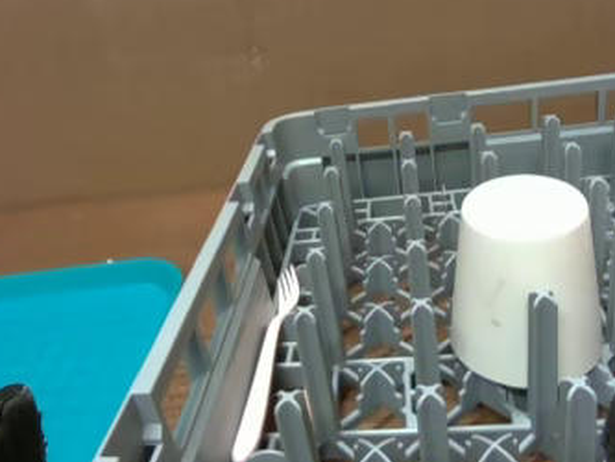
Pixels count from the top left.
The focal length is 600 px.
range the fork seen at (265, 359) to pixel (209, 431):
78mm.
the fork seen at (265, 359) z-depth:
352mm.
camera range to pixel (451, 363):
331mm.
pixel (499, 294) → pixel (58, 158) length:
549mm.
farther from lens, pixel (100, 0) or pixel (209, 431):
Pixel (100, 0).
